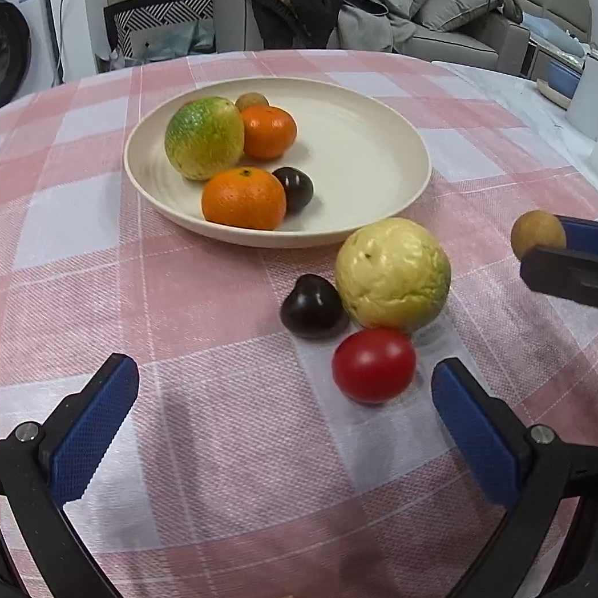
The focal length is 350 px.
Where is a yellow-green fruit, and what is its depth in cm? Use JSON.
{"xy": [393, 272], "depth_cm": 12.0}
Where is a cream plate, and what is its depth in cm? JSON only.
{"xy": [364, 159], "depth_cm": 24.0}
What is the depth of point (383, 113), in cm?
25.2
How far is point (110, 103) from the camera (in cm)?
30.6
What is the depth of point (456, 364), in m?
0.101
